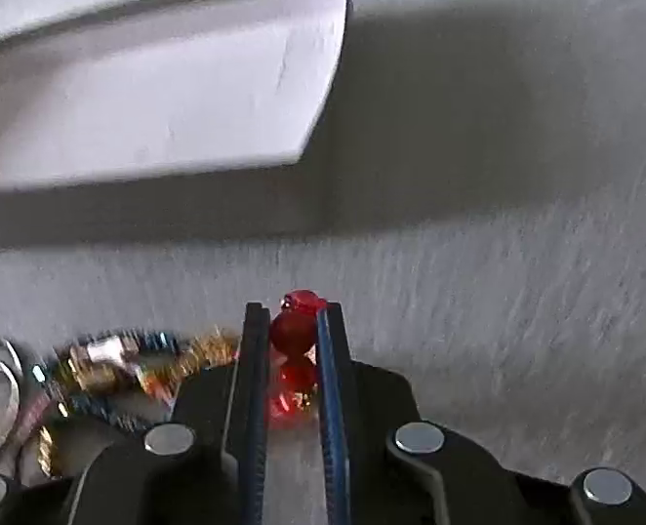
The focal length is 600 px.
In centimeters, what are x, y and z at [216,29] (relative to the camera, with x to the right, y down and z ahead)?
(-6.7, -14.5, 35.3)

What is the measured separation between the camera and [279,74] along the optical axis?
30.4 centimetres

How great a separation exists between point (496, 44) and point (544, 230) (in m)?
0.138

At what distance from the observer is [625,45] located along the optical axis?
266 millimetres

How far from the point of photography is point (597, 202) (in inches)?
7.93

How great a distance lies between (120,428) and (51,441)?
0.025 metres

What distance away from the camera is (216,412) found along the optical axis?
88 millimetres

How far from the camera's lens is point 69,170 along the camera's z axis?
0.945 ft

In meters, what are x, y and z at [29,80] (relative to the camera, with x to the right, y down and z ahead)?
(-0.213, -0.128, 0.384)

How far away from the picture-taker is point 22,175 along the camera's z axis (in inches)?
11.65

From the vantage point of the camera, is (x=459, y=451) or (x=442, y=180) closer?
(x=459, y=451)

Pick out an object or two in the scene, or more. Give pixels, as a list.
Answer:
- gold chain (213, 347)

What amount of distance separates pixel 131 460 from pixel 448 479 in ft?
0.129

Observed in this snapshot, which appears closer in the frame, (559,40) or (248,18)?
(559,40)

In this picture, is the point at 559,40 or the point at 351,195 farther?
the point at 559,40

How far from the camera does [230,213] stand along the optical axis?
21.5cm

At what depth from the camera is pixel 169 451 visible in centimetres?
7.4

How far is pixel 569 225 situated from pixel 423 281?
5.6cm
